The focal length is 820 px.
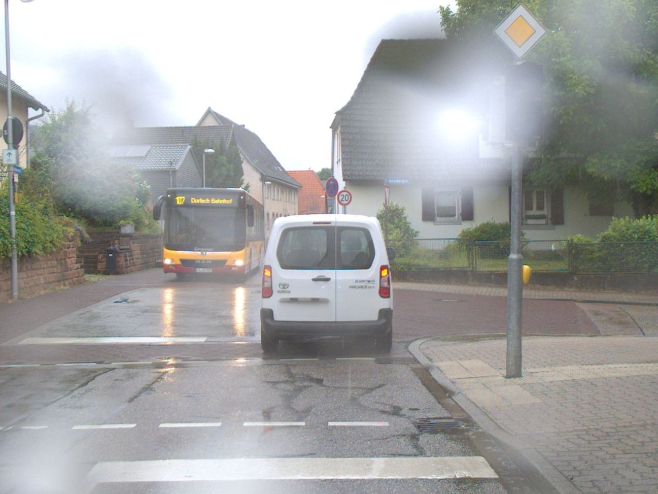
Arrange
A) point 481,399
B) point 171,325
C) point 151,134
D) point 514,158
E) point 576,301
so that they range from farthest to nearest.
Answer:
point 151,134, point 514,158, point 576,301, point 171,325, point 481,399

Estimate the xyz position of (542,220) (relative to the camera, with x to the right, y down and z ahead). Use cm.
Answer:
(857, -102, 3277)

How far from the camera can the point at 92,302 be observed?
17.2 metres

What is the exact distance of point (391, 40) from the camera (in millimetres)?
8716

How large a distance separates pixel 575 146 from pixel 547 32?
22503 millimetres

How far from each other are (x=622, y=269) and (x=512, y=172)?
37.4ft

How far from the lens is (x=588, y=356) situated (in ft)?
32.2

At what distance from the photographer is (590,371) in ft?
28.6

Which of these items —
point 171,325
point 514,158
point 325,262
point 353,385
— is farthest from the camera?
point 514,158

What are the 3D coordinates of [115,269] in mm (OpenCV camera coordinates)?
(-7537, 773, 29086)

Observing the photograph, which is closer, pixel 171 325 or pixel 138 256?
pixel 171 325

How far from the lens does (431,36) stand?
867 cm

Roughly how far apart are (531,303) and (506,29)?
35.3 ft

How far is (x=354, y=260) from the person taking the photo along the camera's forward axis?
10486 millimetres

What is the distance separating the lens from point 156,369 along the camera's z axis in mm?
9952

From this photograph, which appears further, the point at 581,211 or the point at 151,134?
the point at 151,134

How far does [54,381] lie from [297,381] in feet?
9.77

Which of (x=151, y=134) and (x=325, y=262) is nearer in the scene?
(x=325, y=262)

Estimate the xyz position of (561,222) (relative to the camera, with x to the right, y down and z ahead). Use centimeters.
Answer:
(933, -93, 3277)

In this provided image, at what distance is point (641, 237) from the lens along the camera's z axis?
2162 centimetres

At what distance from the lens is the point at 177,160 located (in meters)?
50.3

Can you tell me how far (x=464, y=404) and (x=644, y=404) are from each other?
159 cm

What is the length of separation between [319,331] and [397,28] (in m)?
3.76
